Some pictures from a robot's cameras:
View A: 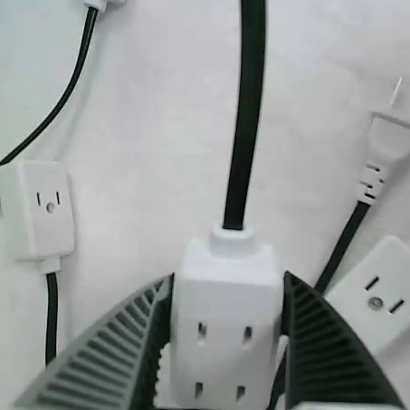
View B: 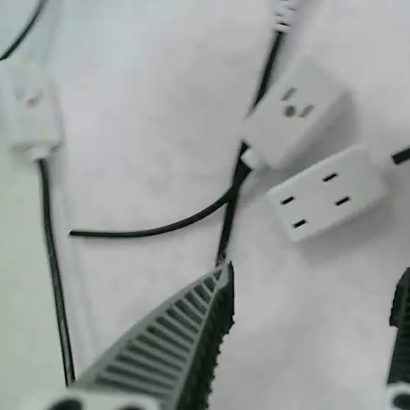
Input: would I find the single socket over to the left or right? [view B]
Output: right
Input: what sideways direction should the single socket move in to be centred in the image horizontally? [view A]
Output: right
